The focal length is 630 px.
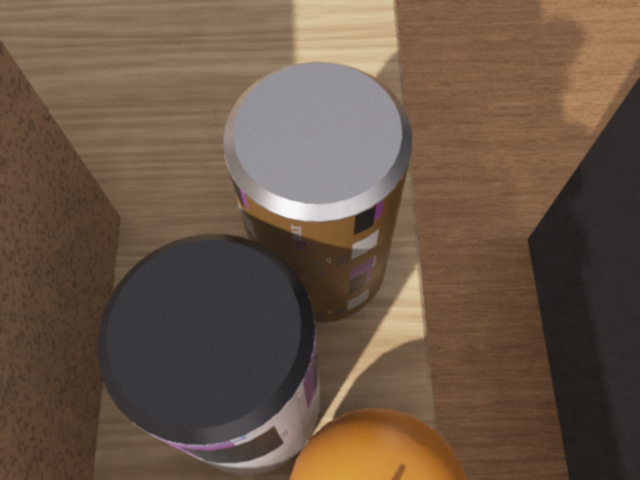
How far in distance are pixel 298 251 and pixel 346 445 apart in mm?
74

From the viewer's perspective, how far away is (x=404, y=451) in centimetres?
22.9

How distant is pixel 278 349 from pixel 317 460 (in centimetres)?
7.1

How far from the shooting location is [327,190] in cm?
20.7

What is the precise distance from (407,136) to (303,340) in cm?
8.0

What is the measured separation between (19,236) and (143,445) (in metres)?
0.120

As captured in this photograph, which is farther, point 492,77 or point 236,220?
point 492,77

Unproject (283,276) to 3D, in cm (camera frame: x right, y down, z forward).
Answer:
(-1.1, 1.1, 19.4)

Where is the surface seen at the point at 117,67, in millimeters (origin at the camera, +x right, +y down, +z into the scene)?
(-123, -105, 383)

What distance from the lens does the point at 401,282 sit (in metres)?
0.323

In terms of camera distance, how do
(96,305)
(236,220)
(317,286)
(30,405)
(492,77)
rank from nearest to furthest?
(30,405)
(317,286)
(96,305)
(236,220)
(492,77)

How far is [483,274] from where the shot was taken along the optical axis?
1.114 metres

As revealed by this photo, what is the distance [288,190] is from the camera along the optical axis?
0.679 ft

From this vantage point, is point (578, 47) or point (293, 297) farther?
point (578, 47)

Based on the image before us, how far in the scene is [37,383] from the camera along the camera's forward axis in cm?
23.4

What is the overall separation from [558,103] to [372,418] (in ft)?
3.838

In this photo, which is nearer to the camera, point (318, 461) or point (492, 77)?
point (318, 461)

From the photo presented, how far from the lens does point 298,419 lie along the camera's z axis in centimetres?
22.1

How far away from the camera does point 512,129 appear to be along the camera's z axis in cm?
123.9

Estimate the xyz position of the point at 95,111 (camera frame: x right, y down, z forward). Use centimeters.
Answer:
(-13.2, -7.5, 37.0)

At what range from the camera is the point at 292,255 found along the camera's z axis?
0.237m

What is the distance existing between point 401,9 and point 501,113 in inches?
13.04

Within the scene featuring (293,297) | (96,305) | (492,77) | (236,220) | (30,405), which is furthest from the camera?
(492,77)
